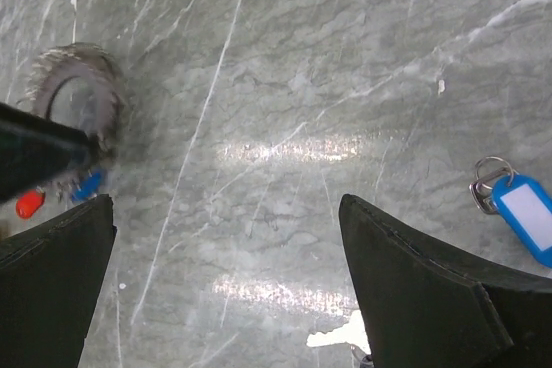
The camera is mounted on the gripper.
[request] The red key at <30, 204> lands on which side, right or left, if the image is flipped side-to-side? Format: JSON
[reply] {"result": "right"}
[request] If this photo were printed on thin paper and viewed from the back against a light, which side would the red key at <30, 204> be on, left or right? Format: JSON
[reply] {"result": "right"}
